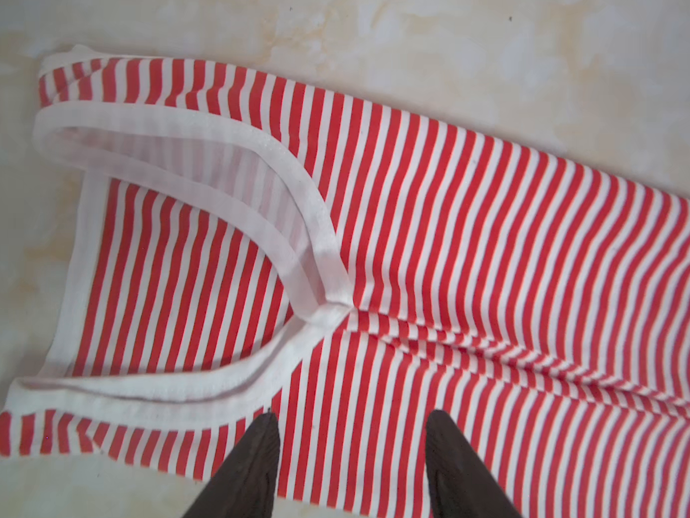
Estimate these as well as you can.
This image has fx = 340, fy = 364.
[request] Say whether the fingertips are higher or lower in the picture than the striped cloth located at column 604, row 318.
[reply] lower
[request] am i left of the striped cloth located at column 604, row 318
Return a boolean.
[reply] true
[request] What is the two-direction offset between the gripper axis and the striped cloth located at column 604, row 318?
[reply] right: 5.5 inches, down: 0.9 inches
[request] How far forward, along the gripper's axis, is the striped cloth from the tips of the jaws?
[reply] approximately 3.2 inches
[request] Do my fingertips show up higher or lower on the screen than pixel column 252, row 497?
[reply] higher
